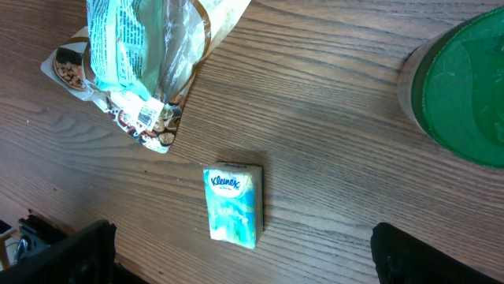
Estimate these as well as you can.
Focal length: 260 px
Lateral offset direction of the Kleenex pack relative to the TCP: left or right? Tell me briefly. -> The answer is left.
Would the gripper still be short of the Kleenex pack after advancing 180 mm in the direction it points? -> No.
